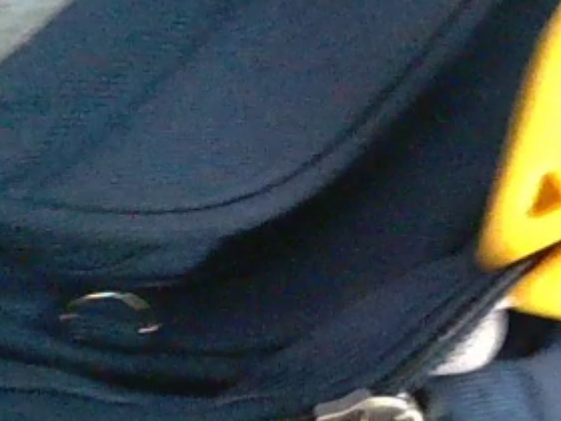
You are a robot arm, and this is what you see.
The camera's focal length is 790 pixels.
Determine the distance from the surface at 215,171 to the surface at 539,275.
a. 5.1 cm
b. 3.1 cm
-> a.
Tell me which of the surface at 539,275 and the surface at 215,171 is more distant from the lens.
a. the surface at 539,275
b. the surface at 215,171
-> b.
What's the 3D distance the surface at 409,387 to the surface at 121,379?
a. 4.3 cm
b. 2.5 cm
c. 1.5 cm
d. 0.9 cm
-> a.
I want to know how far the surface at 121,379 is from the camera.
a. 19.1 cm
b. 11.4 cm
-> b.
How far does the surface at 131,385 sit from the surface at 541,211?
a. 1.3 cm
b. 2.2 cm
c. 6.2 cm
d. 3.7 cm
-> c.
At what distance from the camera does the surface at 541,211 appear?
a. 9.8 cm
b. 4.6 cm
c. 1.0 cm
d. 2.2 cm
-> a.
